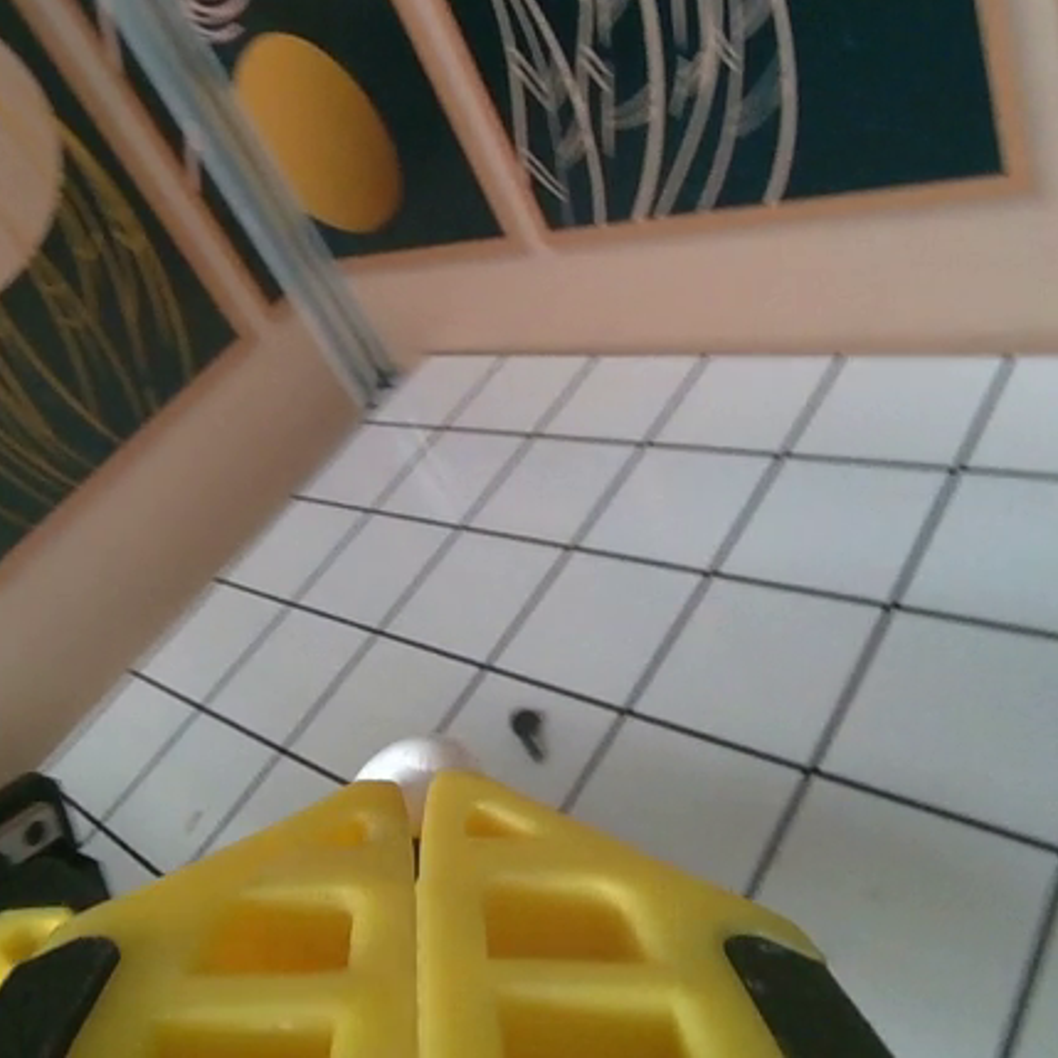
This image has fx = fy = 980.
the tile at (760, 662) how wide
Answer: About 8.7 cm.
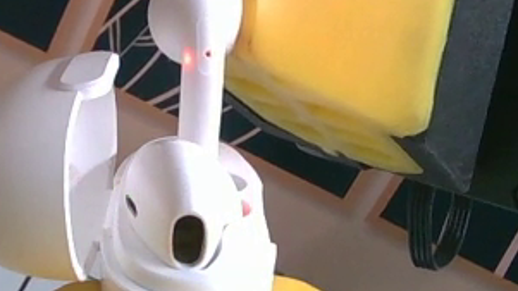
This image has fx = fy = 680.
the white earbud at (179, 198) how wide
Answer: About 1.4 cm.
